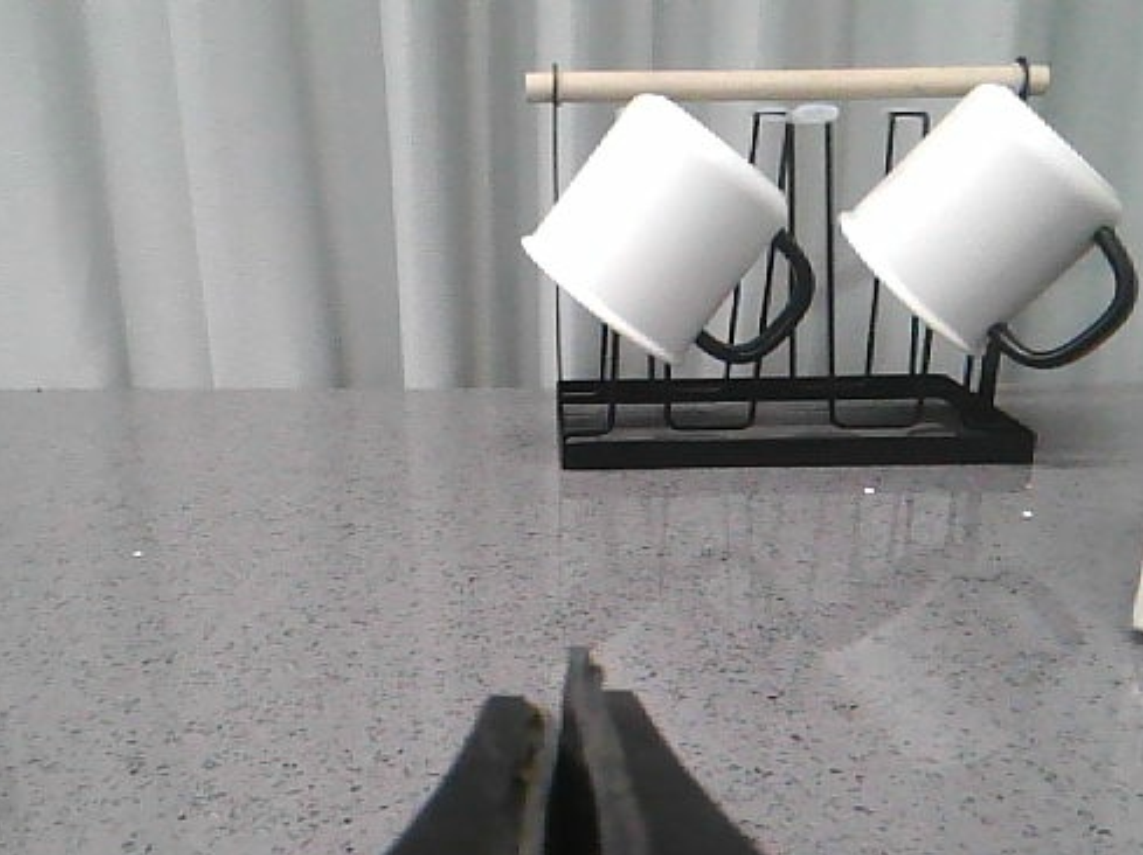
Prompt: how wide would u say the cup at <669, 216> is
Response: 86 mm

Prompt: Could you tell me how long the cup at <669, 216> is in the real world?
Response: 122 mm

